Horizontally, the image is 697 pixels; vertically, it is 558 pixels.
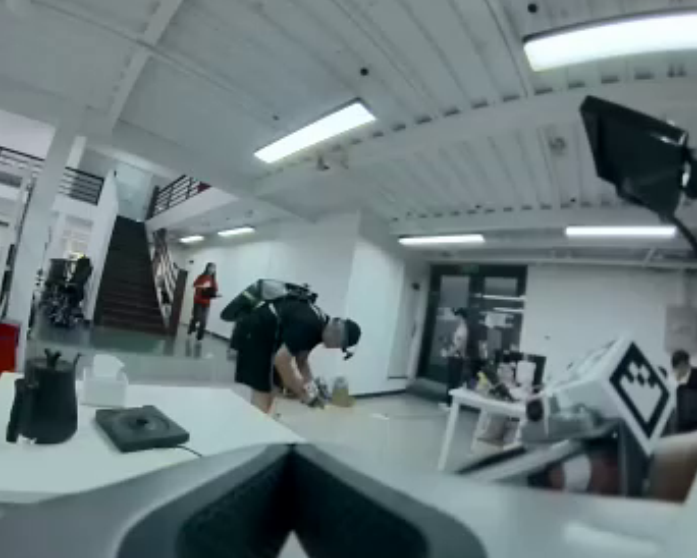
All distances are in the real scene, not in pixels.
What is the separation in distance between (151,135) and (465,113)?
3.176 meters

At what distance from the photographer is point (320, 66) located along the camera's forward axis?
194.2 cm

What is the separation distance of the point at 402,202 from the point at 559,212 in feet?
6.346

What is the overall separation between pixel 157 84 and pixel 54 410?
277.9 cm

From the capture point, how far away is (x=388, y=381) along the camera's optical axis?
202.78 inches

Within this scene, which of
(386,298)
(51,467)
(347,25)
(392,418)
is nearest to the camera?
(51,467)

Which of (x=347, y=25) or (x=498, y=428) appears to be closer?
(x=347, y=25)

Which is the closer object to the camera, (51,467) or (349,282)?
(51,467)

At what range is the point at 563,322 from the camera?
4613 millimetres

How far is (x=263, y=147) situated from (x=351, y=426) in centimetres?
297.6

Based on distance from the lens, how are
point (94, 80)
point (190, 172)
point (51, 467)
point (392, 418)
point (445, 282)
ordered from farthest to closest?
point (445, 282)
point (392, 418)
point (190, 172)
point (94, 80)
point (51, 467)

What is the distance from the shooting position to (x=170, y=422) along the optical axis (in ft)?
2.058

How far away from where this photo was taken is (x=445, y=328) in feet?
18.884

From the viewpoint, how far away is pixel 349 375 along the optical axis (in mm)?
4333

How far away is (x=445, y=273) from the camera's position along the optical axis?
594.1cm

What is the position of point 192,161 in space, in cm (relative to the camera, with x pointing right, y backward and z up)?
(-183.0, -327.5, 145.5)

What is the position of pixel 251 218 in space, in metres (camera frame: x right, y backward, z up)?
(-1.690, -5.223, 1.090)

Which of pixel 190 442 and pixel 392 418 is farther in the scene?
pixel 392 418

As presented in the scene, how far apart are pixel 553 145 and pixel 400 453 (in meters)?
3.049

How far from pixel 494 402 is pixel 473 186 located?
7.624 feet

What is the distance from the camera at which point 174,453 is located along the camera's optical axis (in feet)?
1.774

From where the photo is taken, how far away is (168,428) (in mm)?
594

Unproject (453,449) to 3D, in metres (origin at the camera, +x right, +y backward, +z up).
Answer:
(1.163, -3.014, -1.767)
